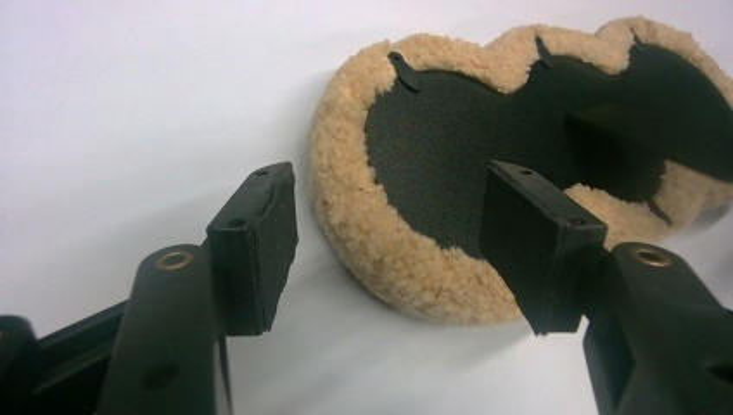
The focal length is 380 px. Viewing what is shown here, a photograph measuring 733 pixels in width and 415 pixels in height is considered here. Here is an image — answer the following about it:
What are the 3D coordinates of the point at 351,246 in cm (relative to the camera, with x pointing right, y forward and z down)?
(-0.5, 12.7, 1.3)

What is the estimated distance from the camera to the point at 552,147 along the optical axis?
6.81 inches

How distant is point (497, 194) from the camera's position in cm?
9.8

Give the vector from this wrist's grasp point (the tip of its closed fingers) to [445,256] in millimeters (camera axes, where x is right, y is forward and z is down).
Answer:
(23, 23, 22)

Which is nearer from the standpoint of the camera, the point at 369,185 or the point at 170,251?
the point at 170,251

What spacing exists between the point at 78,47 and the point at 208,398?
0.536ft

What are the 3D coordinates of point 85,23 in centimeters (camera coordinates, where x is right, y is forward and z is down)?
(-11.6, 15.3, -7.6)

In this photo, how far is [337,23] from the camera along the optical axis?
0.655ft

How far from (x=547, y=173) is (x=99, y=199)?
0.176m

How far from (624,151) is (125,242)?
22.1 centimetres

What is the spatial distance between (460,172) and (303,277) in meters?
0.074

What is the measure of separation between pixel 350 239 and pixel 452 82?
0.091 metres

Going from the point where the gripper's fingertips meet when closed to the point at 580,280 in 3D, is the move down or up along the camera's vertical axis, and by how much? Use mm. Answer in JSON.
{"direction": "down", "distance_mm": 20}

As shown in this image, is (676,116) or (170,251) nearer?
(170,251)

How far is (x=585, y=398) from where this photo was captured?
0.157 metres

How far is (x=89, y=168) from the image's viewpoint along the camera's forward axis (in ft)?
0.430

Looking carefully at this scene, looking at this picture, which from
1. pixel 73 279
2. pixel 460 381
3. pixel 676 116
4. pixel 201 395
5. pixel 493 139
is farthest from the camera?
pixel 676 116

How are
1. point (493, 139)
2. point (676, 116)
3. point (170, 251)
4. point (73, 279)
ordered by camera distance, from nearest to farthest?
point (170, 251) < point (73, 279) < point (493, 139) < point (676, 116)

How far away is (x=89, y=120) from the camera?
13.8 centimetres

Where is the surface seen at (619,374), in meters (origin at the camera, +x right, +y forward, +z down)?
(0.043, 0.063, 0.028)

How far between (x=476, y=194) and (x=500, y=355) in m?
0.067

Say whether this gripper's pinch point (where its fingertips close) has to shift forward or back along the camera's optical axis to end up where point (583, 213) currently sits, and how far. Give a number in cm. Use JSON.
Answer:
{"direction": "back", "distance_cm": 2.9}

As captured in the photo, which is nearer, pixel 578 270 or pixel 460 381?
pixel 578 270

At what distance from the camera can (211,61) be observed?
165 mm

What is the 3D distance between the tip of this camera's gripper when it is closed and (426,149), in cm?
4.9

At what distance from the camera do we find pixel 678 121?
8.34 inches

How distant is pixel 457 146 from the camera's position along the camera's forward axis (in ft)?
0.508
